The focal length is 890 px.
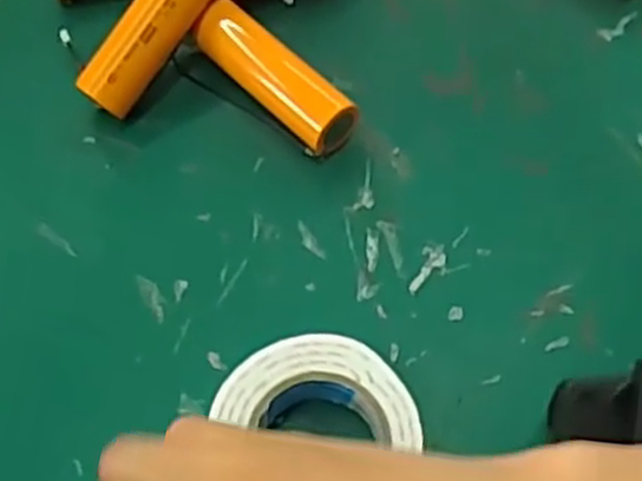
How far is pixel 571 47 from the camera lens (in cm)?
36.0

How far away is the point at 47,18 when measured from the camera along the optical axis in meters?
0.371

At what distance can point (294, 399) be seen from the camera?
28.6cm

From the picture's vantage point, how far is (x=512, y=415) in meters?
0.288

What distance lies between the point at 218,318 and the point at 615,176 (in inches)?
6.01

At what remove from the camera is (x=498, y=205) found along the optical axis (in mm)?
326

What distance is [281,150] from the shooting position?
0.336 m

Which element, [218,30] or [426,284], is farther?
[218,30]

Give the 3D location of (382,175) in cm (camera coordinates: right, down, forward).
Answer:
(2.3, -2.4, 33.2)

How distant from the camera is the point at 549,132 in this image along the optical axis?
340mm

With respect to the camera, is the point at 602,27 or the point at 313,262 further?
the point at 602,27

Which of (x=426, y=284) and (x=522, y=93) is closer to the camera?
(x=426, y=284)

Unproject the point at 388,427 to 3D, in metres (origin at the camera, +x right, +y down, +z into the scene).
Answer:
(0.021, 0.057, 0.267)

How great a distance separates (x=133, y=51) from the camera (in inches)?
12.89

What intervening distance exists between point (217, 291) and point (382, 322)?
0.192 ft

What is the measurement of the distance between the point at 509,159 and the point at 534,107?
0.083 ft

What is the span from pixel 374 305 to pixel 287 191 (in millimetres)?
55

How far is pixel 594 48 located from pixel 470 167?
75 mm

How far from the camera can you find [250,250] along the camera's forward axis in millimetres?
317

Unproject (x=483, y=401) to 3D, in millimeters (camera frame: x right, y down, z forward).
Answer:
(53, 53, 291)
